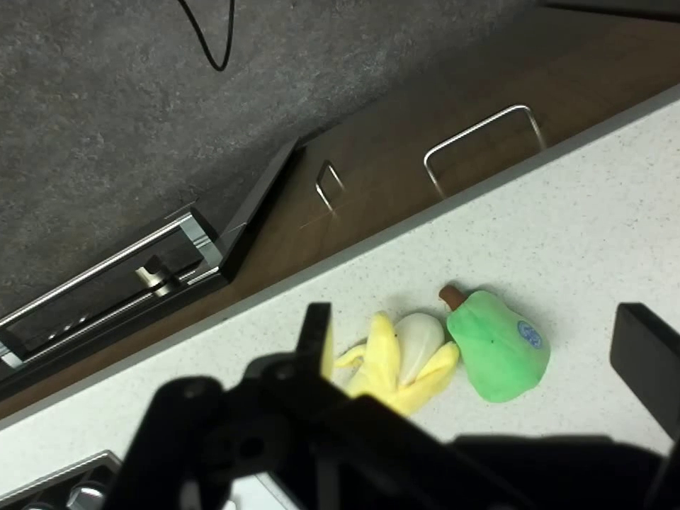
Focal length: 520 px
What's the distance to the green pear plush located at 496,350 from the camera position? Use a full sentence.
The distance between the lens and the green pear plush located at 496,350 is 37.7 centimeters.
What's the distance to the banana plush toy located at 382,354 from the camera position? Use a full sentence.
The distance between the lens and the banana plush toy located at 382,354 is 38.9 centimeters.
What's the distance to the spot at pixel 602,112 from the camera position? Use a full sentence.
The distance between the lens and the spot at pixel 602,112 is 40.5 centimeters.
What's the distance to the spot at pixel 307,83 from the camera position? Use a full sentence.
The distance between the lens and the spot at pixel 307,83 is 123.5 centimeters.
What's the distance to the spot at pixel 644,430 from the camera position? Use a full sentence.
The distance between the lens and the spot at pixel 644,430 is 46.2 centimeters.
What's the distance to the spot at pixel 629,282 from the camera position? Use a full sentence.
The distance between the lens and the spot at pixel 629,282 is 39.6 centimeters.
